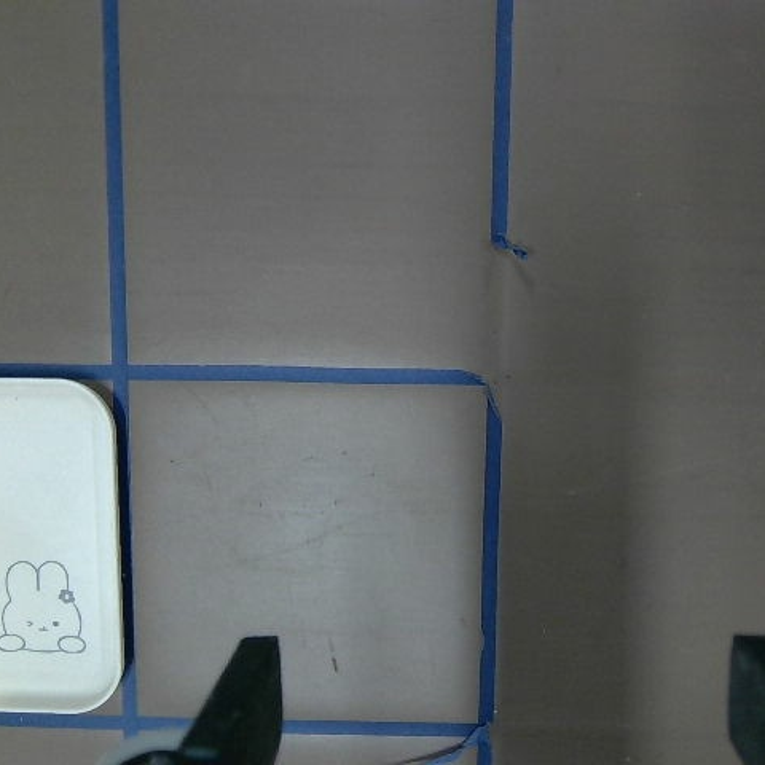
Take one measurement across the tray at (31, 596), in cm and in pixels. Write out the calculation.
Real size ≈ 22.5 cm
Edge pixels: (31, 380), (31, 711)
Size in the image = 711 − 380 = 331 px
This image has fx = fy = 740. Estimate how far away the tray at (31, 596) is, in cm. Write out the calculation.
Distance = focal length × real size / size in the image = 740 × 22.5 / 331 = 50.3 cm
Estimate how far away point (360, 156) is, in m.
0.459
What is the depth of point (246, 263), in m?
0.466
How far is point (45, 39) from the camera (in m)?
0.451
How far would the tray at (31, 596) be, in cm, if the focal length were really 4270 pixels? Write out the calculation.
Distance = focal length × real size / size in the image = 4270 × 22.5 / 331 = 290.3 cm
